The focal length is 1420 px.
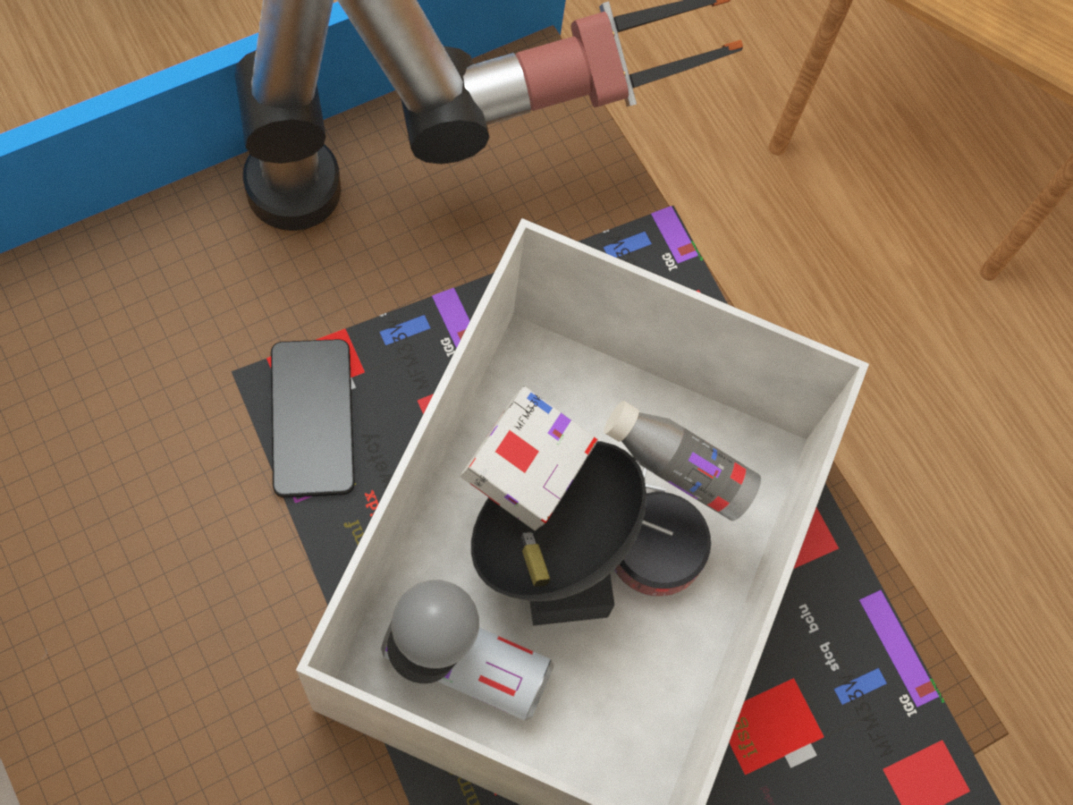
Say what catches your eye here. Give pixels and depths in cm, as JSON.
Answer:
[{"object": "bottle", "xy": [685, 461], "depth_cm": 111.1}, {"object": "box", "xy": [529, 458], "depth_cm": 112.1}]

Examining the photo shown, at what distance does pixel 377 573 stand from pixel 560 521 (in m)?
0.155

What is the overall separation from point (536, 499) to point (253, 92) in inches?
16.09

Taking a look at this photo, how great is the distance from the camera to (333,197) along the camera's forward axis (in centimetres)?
131.0

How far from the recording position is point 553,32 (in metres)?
1.426

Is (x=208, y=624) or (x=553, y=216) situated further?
(x=553, y=216)

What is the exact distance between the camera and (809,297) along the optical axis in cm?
216.2

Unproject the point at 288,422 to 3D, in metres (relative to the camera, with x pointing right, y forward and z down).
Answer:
(-0.217, 1.243, 0.018)

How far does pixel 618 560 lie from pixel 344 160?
20.01 inches

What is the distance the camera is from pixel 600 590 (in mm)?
1166

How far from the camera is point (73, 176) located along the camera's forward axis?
49.09 inches

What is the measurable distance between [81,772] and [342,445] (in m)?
0.338

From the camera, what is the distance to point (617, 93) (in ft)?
3.938

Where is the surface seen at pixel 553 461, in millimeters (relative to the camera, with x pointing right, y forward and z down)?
(13, 1126, 46)

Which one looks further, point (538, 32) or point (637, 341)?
point (538, 32)

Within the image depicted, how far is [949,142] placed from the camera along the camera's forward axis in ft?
7.492

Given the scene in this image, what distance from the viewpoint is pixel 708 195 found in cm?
221.4

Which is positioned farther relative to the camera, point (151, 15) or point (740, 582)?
point (151, 15)
